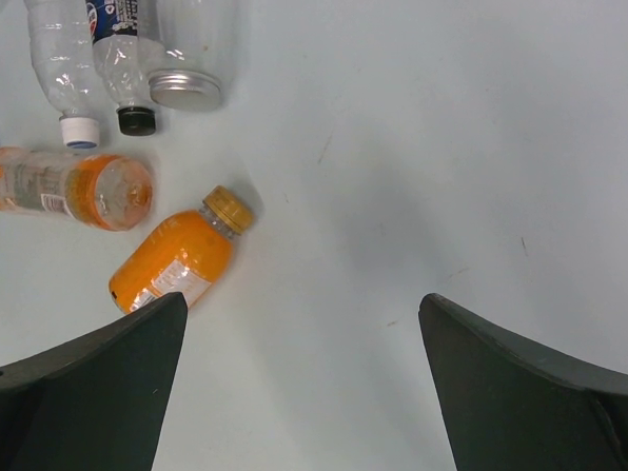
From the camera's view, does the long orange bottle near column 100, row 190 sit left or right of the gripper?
left
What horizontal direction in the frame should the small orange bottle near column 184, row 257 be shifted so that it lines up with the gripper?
right
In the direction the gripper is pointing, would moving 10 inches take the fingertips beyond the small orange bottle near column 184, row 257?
yes
